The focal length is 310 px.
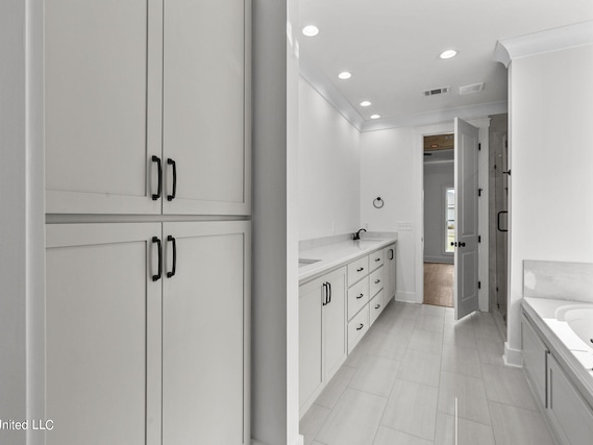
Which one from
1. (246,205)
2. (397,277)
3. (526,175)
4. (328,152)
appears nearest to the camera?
(246,205)

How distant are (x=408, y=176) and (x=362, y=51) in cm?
219

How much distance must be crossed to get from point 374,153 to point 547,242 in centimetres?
263

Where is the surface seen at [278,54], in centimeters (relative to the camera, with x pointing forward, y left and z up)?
(134, 8, 72)

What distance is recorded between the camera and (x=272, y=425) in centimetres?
138

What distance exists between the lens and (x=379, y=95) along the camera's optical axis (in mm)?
3718

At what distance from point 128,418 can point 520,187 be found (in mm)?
3043

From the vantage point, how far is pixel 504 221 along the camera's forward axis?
4059mm

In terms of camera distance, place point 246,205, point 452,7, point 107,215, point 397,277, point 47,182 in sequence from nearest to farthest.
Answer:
point 47,182
point 107,215
point 246,205
point 452,7
point 397,277

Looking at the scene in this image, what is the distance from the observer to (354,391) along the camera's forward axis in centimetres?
219

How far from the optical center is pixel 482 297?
13.6 ft

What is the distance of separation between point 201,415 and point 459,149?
3695mm

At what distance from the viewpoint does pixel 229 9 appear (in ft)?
4.08

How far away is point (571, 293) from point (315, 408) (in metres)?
2.17

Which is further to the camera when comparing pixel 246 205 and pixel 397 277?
pixel 397 277

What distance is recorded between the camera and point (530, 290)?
8.49 ft

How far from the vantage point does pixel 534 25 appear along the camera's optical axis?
92.9 inches

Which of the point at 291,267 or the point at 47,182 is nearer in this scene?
the point at 47,182

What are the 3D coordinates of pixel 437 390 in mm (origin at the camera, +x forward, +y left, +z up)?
(2213, -996, -1187)

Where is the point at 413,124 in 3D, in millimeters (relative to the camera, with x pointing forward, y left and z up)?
(4448, -1662, 1395)

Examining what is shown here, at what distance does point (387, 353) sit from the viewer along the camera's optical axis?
9.19 feet

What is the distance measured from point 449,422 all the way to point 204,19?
94.5 inches
